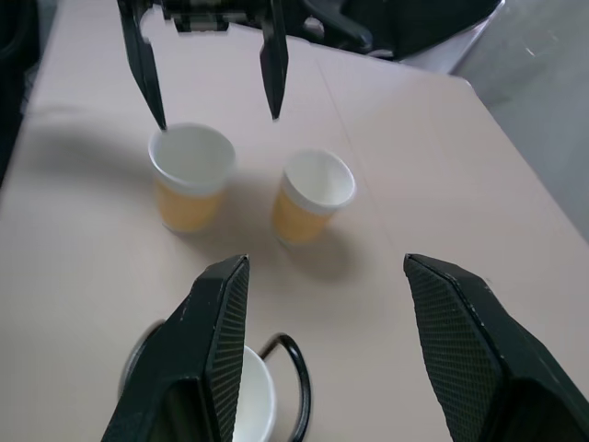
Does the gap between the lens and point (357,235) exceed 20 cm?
yep
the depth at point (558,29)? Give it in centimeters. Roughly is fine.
In this image, the depth of point (558,29) is roughly 87 cm.
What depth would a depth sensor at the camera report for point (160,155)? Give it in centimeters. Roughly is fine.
The z-distance from the camera to point (160,155) is 32 cm.
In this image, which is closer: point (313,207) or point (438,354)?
Between point (313,207) and point (438,354), the one that comes first in depth is point (438,354).
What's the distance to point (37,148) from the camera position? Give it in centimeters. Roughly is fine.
The distance between the camera and point (37,148) comes out to 37 cm.
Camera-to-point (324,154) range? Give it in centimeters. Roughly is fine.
The distance from the camera to point (324,154) is 38 cm.
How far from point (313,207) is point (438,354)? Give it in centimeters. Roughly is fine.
Measured in 3D, the distance from point (438,354) to point (313,207) is 27 cm.
